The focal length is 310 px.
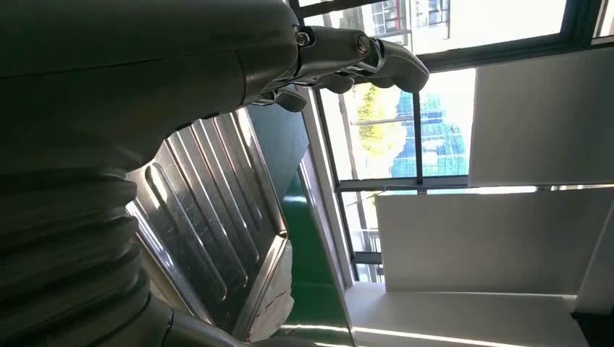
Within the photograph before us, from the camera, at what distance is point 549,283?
236.0 centimetres

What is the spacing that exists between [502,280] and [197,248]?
2834mm

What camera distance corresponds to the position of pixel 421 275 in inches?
107.22

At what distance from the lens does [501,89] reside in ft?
5.971

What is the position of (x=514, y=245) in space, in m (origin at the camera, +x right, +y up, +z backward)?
(1.554, -0.560, -2.325)

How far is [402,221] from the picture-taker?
2.566 meters

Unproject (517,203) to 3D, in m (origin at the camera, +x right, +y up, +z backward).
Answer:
(1.486, -0.230, -2.194)

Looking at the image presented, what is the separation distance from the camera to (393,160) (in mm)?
2702

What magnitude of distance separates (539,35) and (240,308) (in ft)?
7.125

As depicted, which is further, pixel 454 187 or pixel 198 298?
pixel 454 187

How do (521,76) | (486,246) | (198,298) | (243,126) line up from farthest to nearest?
(486,246) → (521,76) → (243,126) → (198,298)

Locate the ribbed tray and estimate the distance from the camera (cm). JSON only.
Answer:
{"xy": [211, 217], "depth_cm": 36.5}

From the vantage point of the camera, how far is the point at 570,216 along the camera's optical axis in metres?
2.102

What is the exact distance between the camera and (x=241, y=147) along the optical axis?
0.453m

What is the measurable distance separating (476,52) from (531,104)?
17.56 inches

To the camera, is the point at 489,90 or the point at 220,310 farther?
the point at 489,90

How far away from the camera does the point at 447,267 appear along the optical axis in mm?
2603

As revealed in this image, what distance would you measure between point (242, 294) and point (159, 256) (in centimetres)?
16.6
